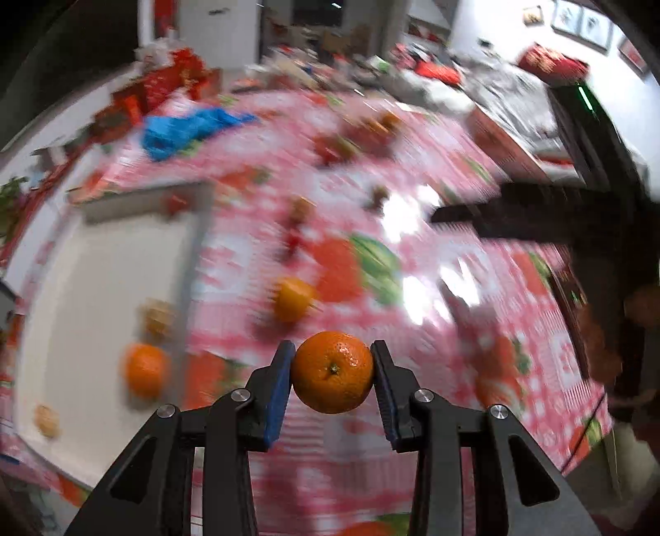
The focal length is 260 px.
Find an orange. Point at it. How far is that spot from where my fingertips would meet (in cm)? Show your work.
Where the fingertips would meet: pixel (332, 348), depth ≈ 13.1 cm
Orange: pixel (333, 363), depth ≈ 9.3 cm
Forward = object depth - fingertip depth = 9.3 - 13.1 = -3.8 cm
Right of the fingertips ≈ 0.1 cm
Down from the fingertips ≈ -0.4 cm
Total distance = sqrt(forward^2 + right^2 + down^2) = sqrt((-3.8)^2 + 0.1^2 + (-0.4)^2) = 3.8 cm
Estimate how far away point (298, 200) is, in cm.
23.5
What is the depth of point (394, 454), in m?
0.14
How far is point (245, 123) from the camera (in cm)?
38.6
